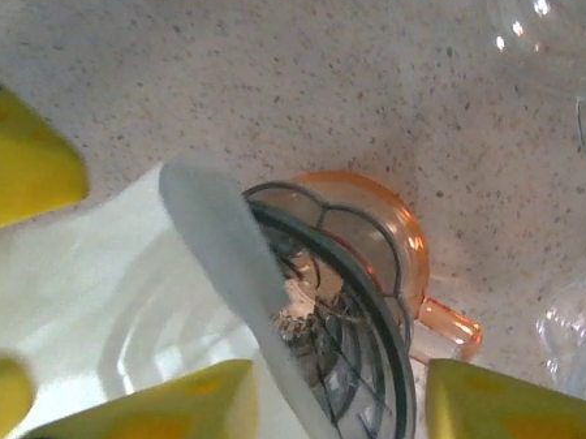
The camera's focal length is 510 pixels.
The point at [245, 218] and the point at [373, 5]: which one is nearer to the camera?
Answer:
point at [245, 218]
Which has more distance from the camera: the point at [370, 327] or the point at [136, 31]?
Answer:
point at [136, 31]
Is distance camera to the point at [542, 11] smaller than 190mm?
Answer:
No.
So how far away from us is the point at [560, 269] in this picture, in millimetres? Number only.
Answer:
258
